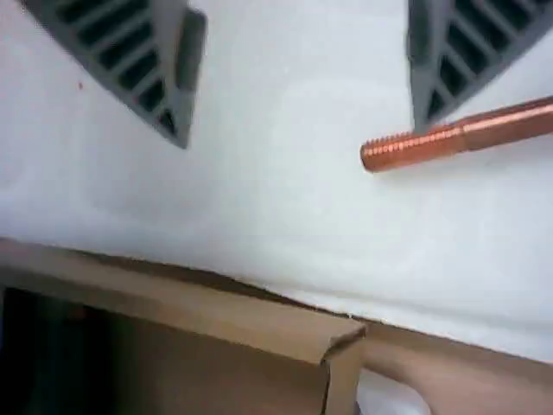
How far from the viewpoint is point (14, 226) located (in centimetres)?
19.1

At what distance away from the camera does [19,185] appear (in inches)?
7.52

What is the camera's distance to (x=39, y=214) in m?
0.193

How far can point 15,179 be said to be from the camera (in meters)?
0.190

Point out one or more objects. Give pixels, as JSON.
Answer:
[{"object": "bolt", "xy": [414, 147]}]

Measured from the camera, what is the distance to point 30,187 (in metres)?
0.192
